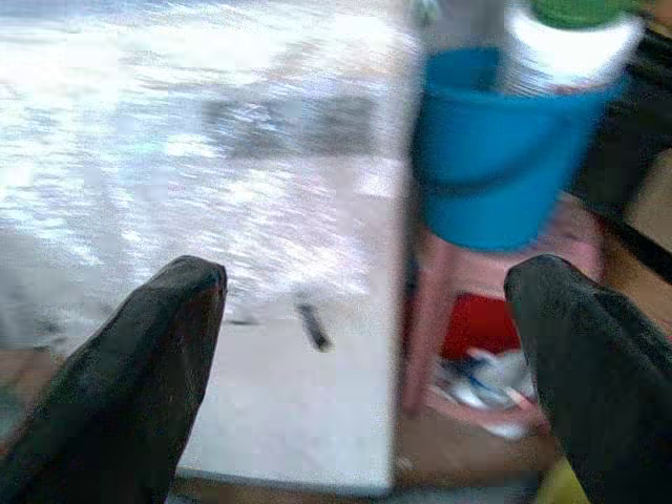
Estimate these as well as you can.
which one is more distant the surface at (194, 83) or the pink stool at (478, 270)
The pink stool at (478, 270) is the farther one.
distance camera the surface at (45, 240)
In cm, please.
About 38.5cm.
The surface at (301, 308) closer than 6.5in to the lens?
no
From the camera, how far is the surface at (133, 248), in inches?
14.9in, roughly.
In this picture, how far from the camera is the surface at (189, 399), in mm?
Somewhere near 82mm.
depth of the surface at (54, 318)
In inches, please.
Approximately 17.4in.
